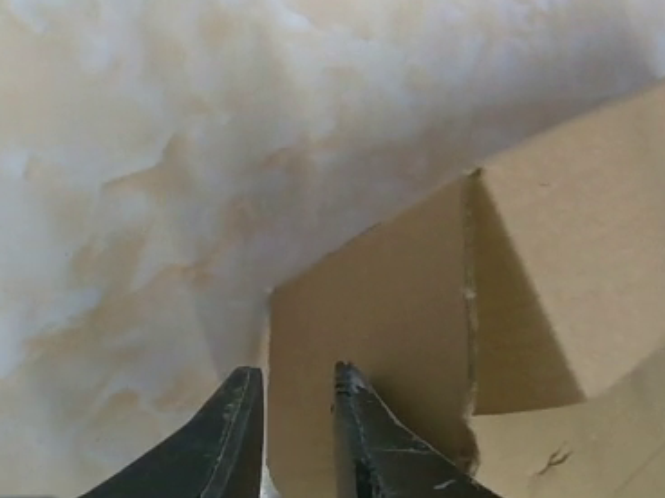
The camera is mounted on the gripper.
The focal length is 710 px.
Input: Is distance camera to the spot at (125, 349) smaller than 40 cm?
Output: Yes.
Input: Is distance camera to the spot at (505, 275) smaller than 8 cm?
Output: No.
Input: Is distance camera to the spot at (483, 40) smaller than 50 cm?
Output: Yes.
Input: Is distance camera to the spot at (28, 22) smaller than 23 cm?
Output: Yes.
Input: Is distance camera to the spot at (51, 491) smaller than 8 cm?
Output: No.
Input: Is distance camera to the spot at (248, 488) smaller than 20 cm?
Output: Yes.
